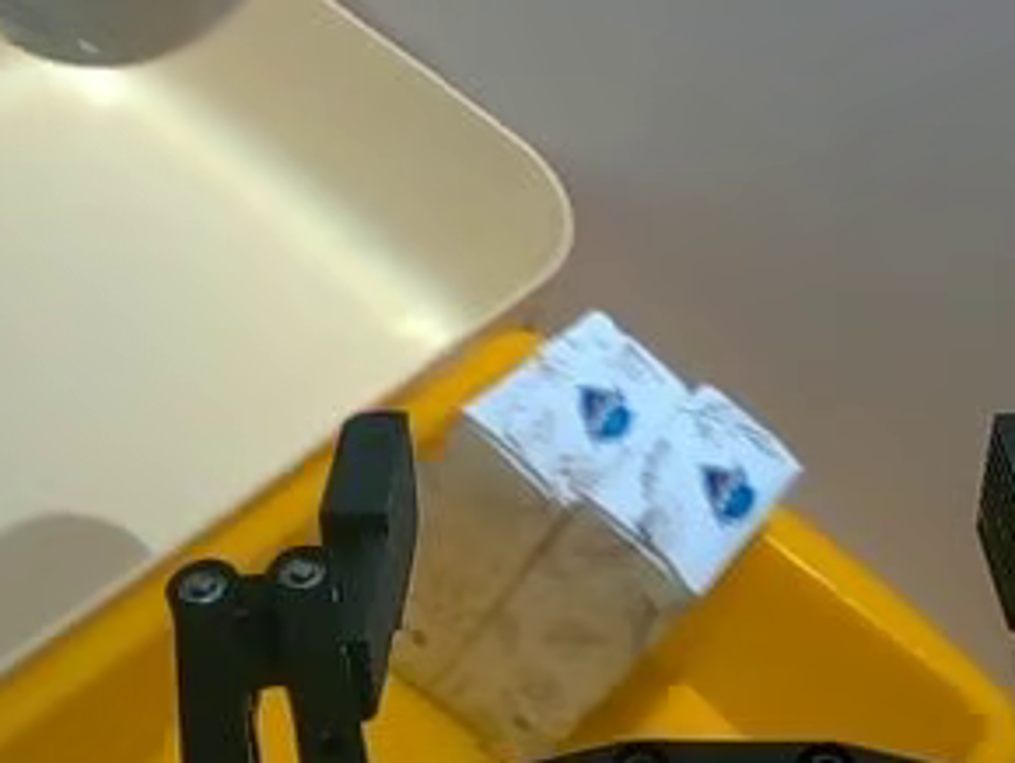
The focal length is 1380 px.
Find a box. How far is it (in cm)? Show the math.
Location: (593, 393)
Opposite edges: (447, 447), (548, 533)
Apparent size = √((548 − 447)² + (533 − 447)²) = 133 px
True size ≈ 3.2 cm
Depth = focal length × true size ÷ apparent size = 1380 × 3.2 ÷ 133 = 33.2 cm
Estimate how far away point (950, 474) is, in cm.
41.5
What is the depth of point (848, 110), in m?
0.395
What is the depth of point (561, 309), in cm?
47.9
